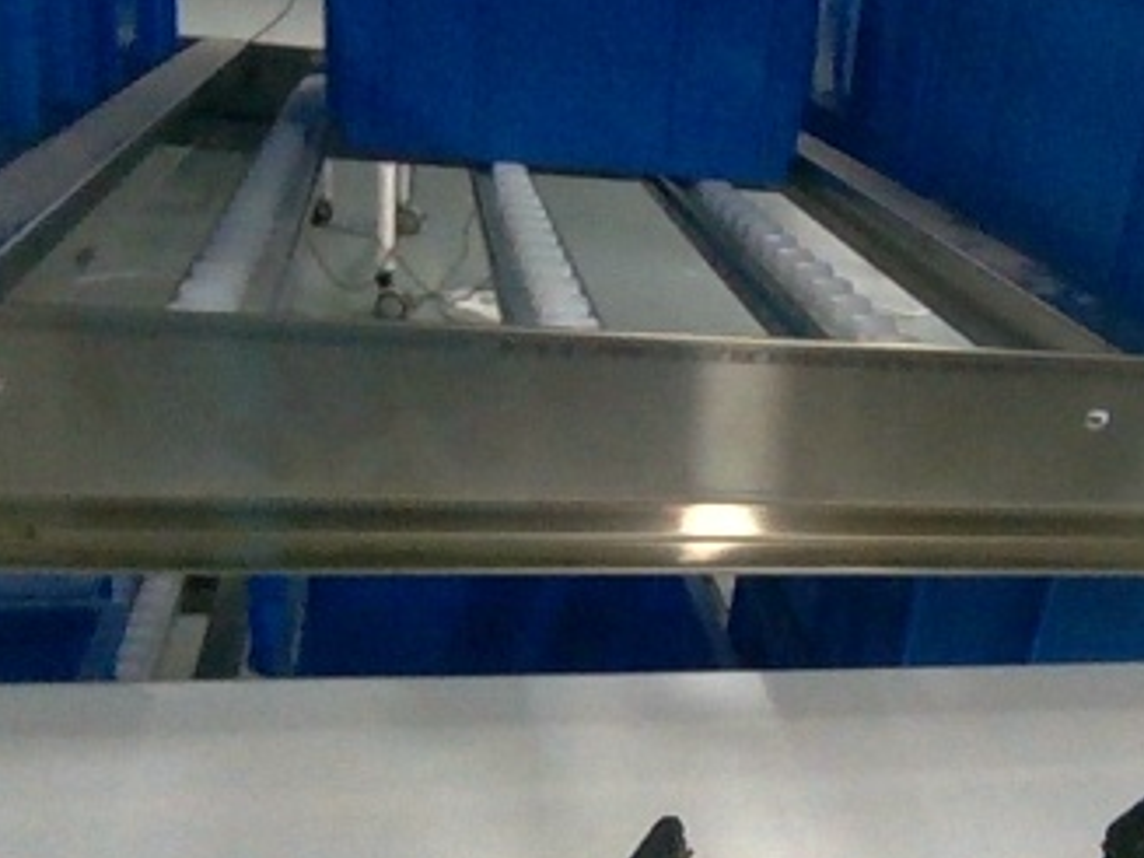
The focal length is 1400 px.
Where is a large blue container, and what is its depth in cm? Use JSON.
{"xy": [498, 26], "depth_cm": 92.9}
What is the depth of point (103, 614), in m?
1.018
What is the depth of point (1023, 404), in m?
0.557
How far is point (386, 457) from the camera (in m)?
0.504
